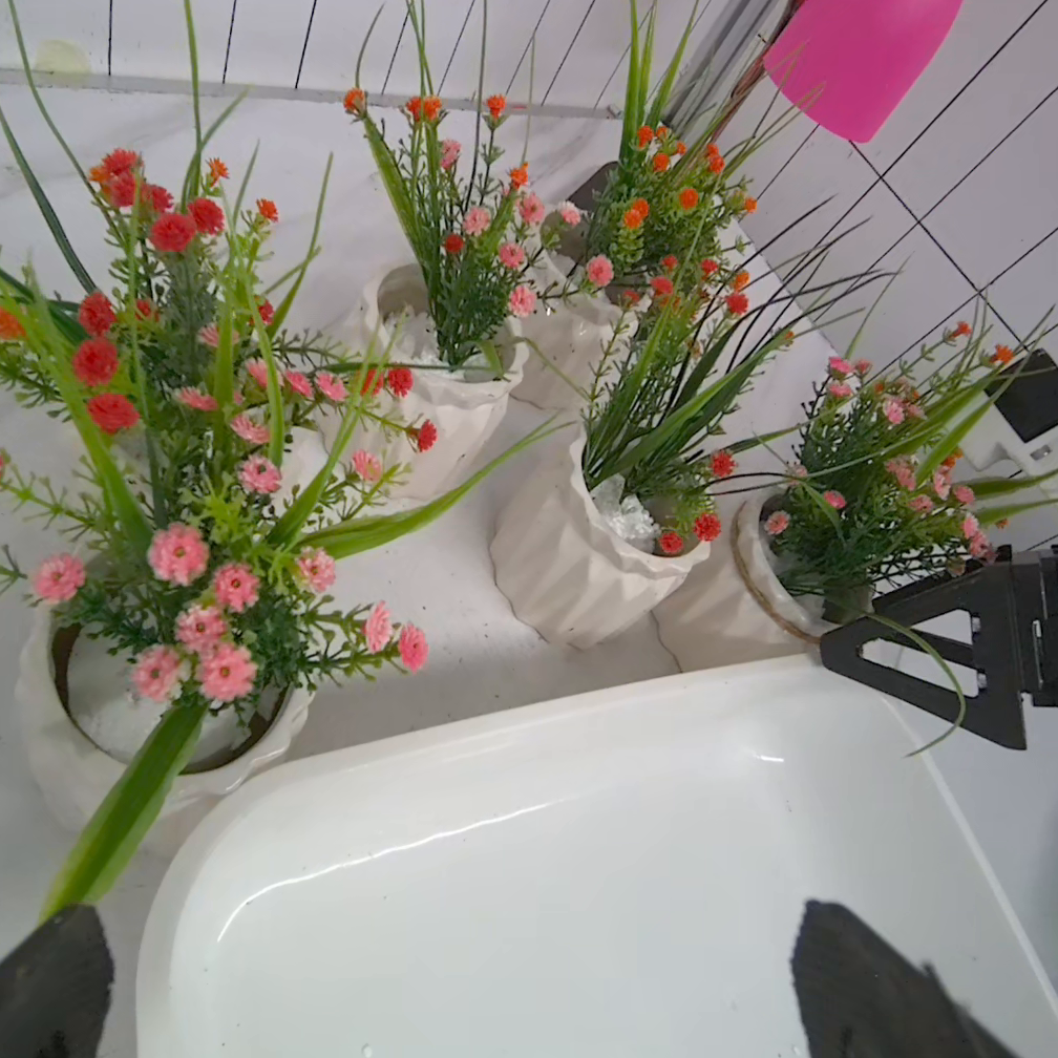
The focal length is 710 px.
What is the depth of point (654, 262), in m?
0.399
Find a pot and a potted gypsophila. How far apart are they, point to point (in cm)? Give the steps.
Pot: pixel (580, 583), depth ≈ 32.9 cm
Potted gypsophila: pixel (195, 631), depth ≈ 14.7 cm
Gap across the image ≈ 11.8 cm
Depth gap = 32.9 - 14.7 = 18.2 cm
Distance = √(gap across the image² + depth gap²) = √(11.8² + 18.2²) = 21.7 cm
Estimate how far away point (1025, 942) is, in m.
0.304
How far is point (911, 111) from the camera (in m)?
0.621
